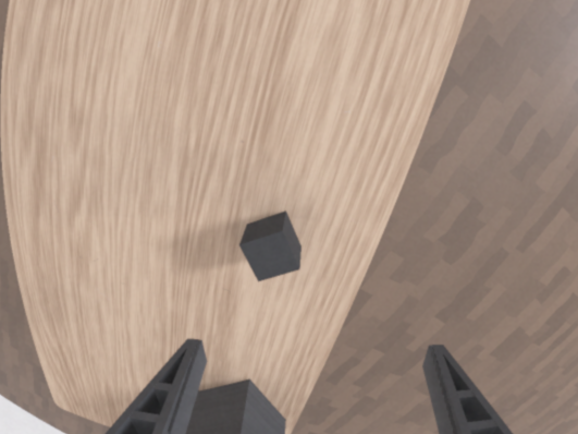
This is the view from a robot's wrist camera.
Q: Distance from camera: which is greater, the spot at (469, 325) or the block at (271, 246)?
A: the spot at (469, 325)
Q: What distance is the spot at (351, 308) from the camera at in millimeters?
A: about 216 mm
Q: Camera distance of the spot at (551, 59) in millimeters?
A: about 144 mm
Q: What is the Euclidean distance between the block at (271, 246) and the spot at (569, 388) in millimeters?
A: about 312 mm
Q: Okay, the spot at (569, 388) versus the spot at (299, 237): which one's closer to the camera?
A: the spot at (299, 237)
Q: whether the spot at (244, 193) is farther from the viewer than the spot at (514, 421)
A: no
